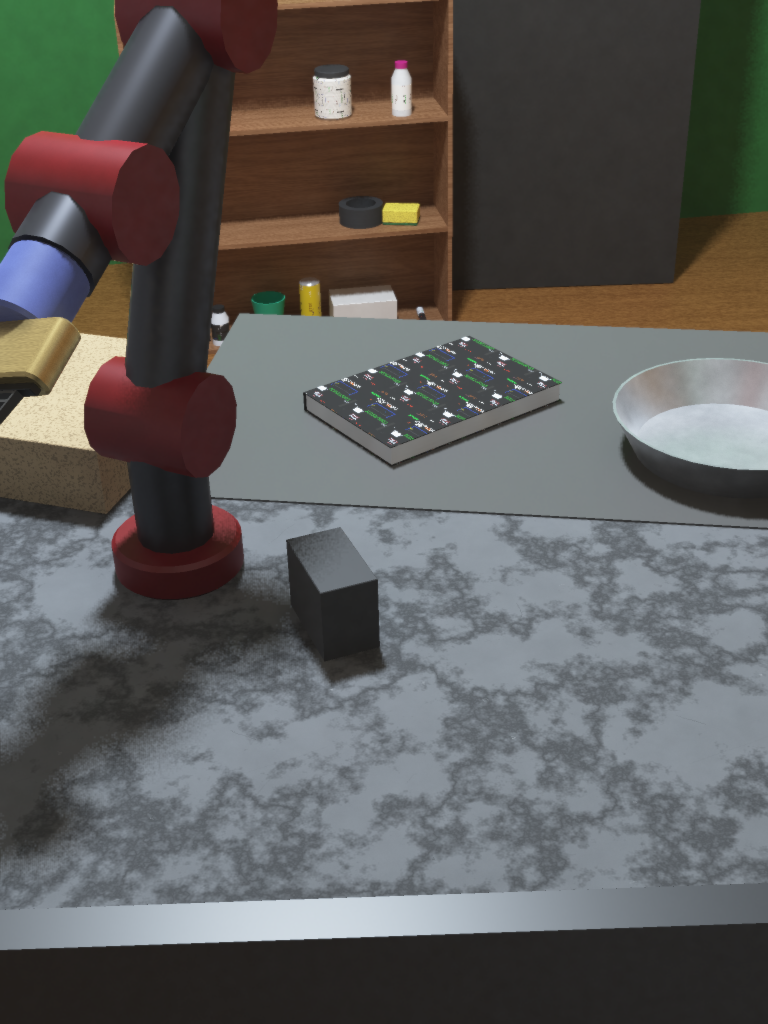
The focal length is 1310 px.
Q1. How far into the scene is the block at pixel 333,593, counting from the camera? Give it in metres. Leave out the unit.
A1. 1.03

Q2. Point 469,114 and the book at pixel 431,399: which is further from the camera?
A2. point 469,114

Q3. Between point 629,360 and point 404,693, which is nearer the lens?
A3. point 404,693

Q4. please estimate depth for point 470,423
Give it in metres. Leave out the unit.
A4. 1.36

